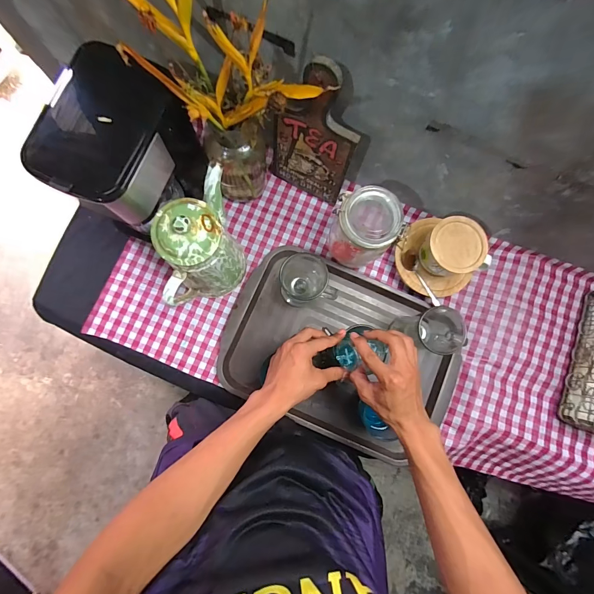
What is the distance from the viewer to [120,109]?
48.1 centimetres

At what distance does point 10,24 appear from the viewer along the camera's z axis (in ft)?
1.926

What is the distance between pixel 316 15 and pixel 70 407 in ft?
4.584

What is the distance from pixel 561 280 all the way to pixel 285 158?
0.573 metres

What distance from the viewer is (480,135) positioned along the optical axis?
1.379 feet

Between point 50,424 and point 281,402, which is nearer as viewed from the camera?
point 281,402

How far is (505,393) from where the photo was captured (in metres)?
0.581

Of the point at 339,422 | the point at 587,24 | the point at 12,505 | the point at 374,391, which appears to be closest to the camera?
the point at 587,24

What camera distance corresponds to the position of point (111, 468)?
115.0cm

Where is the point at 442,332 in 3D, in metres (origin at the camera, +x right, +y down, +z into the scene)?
(0.252, 0.062, 0.550)

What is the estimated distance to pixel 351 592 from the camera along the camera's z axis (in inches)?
10.38

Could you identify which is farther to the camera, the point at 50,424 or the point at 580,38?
the point at 50,424

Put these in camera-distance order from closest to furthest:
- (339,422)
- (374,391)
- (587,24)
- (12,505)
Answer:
(587,24) → (374,391) → (339,422) → (12,505)

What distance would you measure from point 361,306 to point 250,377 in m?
0.254

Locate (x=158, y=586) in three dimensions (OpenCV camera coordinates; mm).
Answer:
(-122, 255, 281)

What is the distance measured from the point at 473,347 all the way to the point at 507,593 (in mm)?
376

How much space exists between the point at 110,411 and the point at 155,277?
33.18 inches

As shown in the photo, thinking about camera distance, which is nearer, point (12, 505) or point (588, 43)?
point (588, 43)

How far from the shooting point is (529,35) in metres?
0.299

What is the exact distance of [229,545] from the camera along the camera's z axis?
0.995 ft

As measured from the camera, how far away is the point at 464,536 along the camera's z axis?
33.8 cm

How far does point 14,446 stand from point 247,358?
1.132 m

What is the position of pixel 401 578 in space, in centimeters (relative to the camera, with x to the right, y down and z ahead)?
(38.7, 104.4, 118.2)
